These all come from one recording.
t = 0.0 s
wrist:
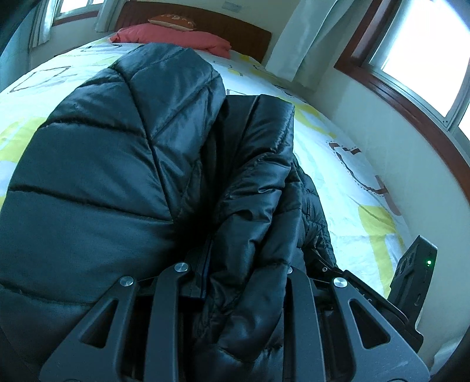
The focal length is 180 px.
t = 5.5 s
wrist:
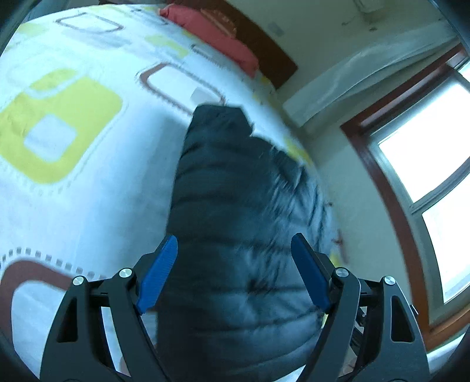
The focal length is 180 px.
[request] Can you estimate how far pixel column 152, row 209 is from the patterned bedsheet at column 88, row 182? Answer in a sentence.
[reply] Going straight from the patterned bedsheet at column 88, row 182 to pixel column 152, row 209 covers 8.6 centimetres.
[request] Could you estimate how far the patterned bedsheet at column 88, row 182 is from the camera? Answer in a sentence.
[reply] The distance between the lens and the patterned bedsheet at column 88, row 182 is 15.5 centimetres.
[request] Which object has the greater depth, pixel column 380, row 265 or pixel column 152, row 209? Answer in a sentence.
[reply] Of pixel column 380, row 265 and pixel column 152, row 209, the camera is farther from pixel column 380, row 265.
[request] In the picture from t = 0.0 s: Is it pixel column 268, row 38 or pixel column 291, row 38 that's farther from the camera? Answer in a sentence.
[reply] For pixel column 268, row 38 versus pixel column 291, row 38, the deeper object is pixel column 268, row 38.
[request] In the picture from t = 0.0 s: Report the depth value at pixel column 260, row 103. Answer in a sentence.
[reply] Seen from the camera, pixel column 260, row 103 lies at a depth of 12.0 centimetres.
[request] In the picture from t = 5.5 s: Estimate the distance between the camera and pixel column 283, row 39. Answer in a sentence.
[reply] The distance from the camera to pixel column 283, row 39 is 129.2 centimetres.
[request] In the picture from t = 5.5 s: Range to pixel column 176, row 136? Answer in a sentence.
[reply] The scene depth at pixel column 176, row 136 is 29.4 centimetres.
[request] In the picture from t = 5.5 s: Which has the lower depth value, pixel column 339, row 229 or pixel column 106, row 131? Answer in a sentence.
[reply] Of pixel column 339, row 229 and pixel column 106, row 131, the one in front from the camera's view is pixel column 106, row 131.
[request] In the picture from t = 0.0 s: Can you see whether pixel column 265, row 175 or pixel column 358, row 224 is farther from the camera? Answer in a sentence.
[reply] Measured from the camera, the farther of pixel column 265, row 175 and pixel column 358, row 224 is pixel column 358, row 224.
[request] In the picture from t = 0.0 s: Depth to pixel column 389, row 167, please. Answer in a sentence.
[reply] The camera is separated from pixel column 389, row 167 by 51.1 centimetres.
